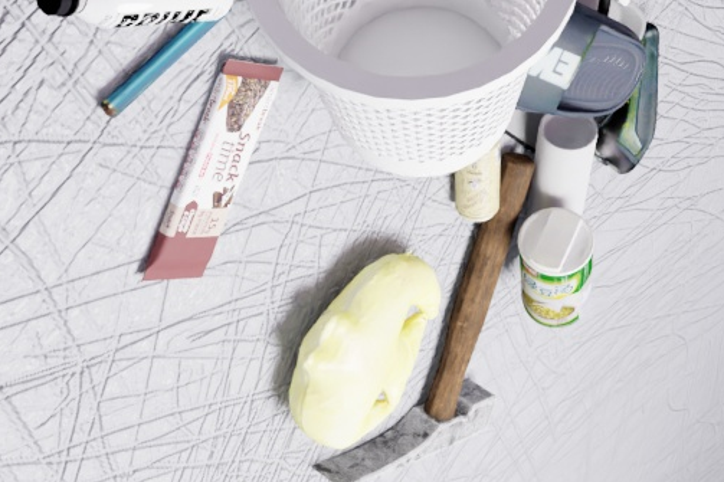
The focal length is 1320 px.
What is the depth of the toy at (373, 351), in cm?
106.0
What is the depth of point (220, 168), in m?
0.869
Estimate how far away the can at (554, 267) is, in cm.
121.0
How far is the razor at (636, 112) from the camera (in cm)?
129.0
